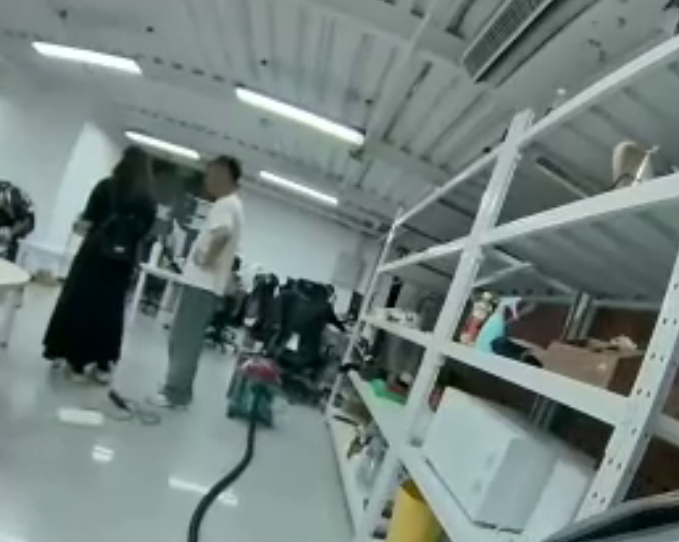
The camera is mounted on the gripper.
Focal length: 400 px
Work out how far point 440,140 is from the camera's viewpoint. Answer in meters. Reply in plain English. The depth of point 440,140 is 4.07 meters.
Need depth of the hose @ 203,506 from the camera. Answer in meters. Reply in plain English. Measured from the camera, the hose @ 203,506 is 1.53 meters away.
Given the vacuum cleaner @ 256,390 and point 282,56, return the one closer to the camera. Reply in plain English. Looking at the vacuum cleaner @ 256,390 and point 282,56, the camera sits closer to the vacuum cleaner @ 256,390.
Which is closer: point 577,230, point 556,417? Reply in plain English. In the depth comparison of point 577,230 and point 556,417, the closer one is point 577,230.
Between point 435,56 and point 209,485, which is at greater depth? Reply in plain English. Looking at point 435,56 and point 209,485, the one further back is point 435,56.
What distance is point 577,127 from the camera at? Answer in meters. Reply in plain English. The z-distance from the camera to point 577,127 is 1.28 meters.
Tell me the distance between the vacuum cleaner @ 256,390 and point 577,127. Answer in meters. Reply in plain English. The vacuum cleaner @ 256,390 and point 577,127 sit about 2.58 meters from each other.
